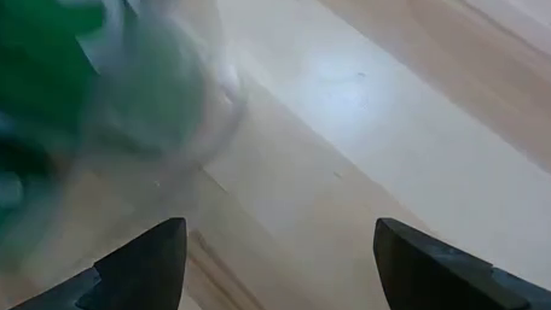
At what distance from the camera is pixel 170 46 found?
0.598ft

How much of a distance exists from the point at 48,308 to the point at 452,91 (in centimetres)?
15.5

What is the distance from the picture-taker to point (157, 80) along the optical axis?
18.0cm

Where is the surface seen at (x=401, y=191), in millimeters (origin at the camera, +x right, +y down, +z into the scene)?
(49, 14, 159)

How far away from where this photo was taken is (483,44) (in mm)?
163

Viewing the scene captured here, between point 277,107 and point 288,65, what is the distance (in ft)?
0.06

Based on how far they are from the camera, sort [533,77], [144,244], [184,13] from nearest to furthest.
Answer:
[144,244]
[533,77]
[184,13]

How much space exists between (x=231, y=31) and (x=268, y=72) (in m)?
0.03

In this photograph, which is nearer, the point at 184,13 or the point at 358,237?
the point at 358,237

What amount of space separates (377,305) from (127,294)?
116 mm

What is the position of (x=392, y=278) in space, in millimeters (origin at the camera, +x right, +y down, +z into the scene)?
(28, 30, 97)

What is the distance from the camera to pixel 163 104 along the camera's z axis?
0.18 metres

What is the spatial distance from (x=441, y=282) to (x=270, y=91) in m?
0.11

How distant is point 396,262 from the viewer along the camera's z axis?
0.310ft

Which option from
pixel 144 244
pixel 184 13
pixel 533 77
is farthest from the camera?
pixel 184 13

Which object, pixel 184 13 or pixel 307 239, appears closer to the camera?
pixel 307 239

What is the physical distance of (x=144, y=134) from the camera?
17.8cm

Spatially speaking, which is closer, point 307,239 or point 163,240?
point 163,240

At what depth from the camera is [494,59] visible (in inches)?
6.35

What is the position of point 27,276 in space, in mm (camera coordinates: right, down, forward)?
(-118, 58, 176)

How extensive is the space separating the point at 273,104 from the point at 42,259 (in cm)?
13.1

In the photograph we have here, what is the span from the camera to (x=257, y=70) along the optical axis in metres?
0.17

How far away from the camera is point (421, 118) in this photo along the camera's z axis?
162 millimetres
